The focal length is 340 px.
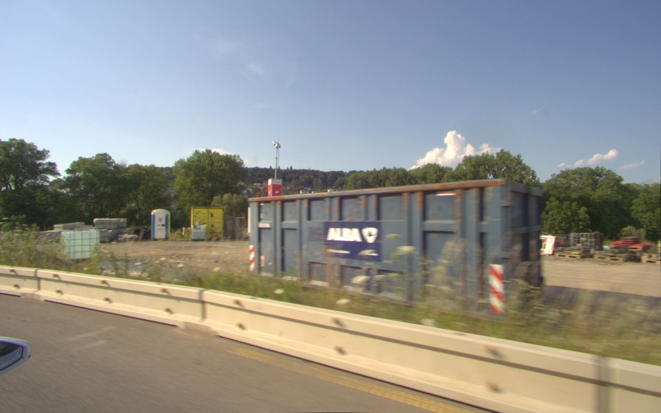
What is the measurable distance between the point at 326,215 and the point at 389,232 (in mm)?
1683

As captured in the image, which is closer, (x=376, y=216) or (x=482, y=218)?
(x=482, y=218)

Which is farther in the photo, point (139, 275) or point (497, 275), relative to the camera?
point (139, 275)

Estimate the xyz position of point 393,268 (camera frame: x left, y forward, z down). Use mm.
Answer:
(-1163, 6293, 992)

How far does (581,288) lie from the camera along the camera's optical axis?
874 centimetres

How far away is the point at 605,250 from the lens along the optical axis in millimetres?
18349

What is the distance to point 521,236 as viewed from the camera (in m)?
5.59

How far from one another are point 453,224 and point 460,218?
0.55 ft

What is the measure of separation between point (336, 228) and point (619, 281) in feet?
29.5

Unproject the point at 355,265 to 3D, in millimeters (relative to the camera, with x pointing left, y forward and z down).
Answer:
(-504, 6899, 1030)

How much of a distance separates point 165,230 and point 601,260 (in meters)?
27.6

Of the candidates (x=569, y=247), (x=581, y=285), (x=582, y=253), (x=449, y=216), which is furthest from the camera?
(x=569, y=247)

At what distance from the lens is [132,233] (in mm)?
26107

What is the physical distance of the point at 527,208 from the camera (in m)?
5.85

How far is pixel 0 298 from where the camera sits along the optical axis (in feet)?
19.7

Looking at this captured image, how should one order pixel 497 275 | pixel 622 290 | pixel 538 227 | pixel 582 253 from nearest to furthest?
1. pixel 497 275
2. pixel 538 227
3. pixel 622 290
4. pixel 582 253

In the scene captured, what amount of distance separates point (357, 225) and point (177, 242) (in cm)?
2058

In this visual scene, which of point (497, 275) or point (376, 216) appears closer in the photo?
point (497, 275)

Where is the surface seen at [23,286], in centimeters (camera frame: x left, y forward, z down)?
(569, 626, 131)

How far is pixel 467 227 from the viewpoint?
17.7 ft

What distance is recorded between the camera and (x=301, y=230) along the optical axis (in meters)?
7.96

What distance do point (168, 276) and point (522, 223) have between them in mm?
5895

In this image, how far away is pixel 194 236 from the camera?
2586 cm
